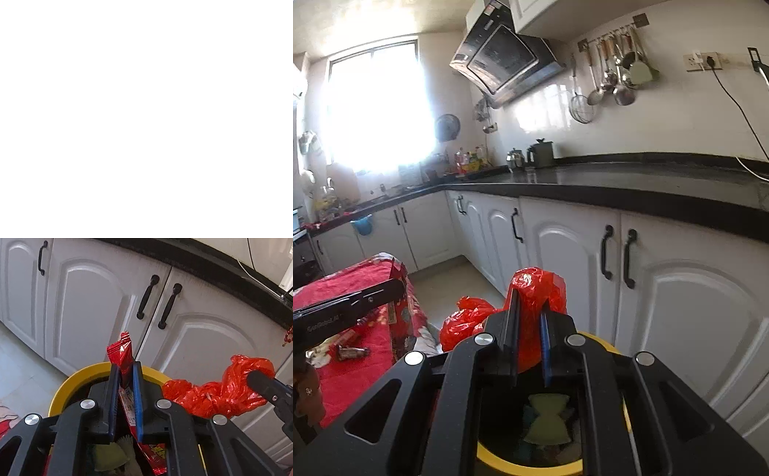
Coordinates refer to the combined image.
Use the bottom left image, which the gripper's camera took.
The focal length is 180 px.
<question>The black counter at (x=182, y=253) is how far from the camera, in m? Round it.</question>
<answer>Estimated at 0.33m.</answer>
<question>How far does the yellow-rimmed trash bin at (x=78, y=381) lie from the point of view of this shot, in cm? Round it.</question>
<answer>It's roughly 28cm from the lens.</answer>
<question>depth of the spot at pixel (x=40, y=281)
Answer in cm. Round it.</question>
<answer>It's 53cm away.</answer>
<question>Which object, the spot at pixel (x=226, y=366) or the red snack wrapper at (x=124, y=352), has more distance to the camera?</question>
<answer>The spot at pixel (x=226, y=366).</answer>
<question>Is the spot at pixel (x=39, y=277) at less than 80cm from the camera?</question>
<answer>Yes.</answer>
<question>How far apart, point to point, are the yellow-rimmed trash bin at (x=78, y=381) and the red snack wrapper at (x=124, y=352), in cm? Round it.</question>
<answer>Best guess: 19cm.</answer>
